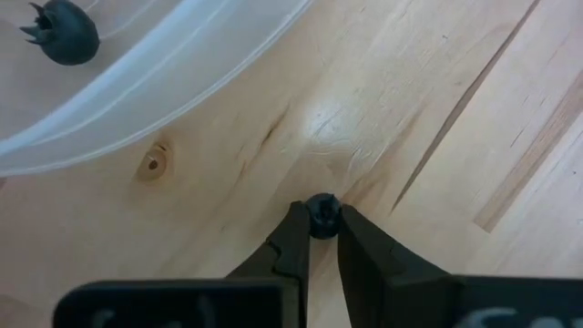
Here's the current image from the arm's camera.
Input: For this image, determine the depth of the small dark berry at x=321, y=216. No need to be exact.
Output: 10 centimeters
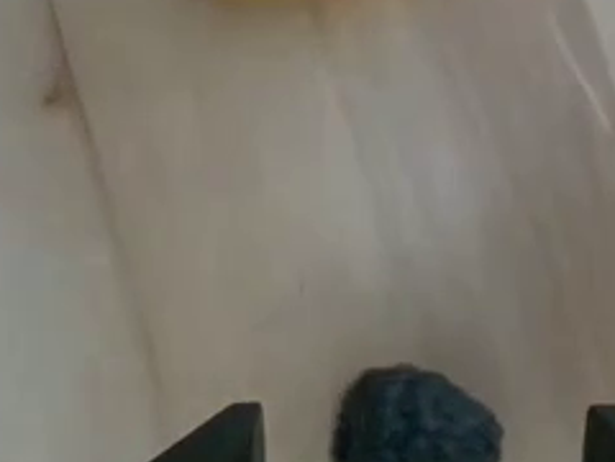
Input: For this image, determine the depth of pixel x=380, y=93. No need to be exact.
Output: 14 centimeters
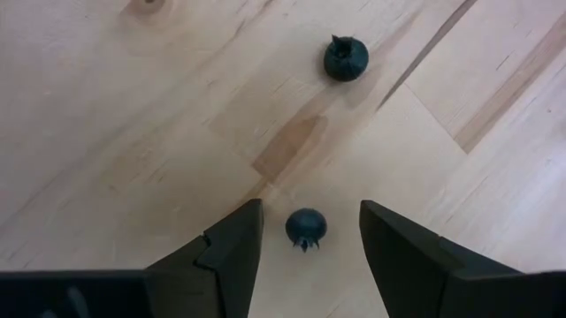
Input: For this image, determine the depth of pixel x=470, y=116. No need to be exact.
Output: 12 centimeters
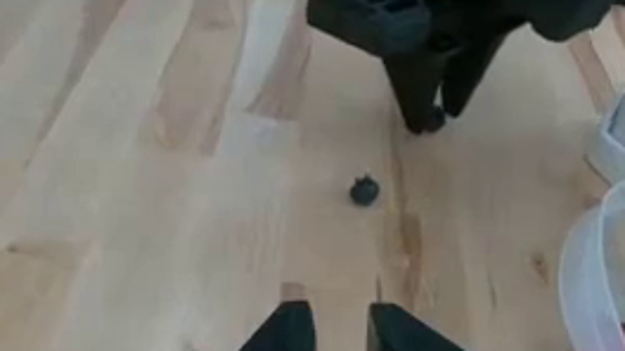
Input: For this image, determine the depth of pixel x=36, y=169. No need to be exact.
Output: 37 centimeters
